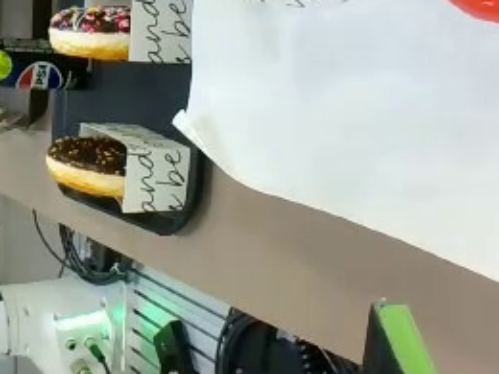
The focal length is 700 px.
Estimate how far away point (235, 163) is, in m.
0.429
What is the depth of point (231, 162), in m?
0.432
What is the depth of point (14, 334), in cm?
102.3
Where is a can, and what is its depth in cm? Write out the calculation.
Location: (12, 64)
Edges: (33, 89), (36, 41)
Span in the image = sqrt((36 - 33)^2 + (89 - 41)^2) = 48 px
Physical span: about 5.0 cm
Distance from the camera = focal length * physical span / span in the image = 700 * 5.0 / 48 = 72.9 cm
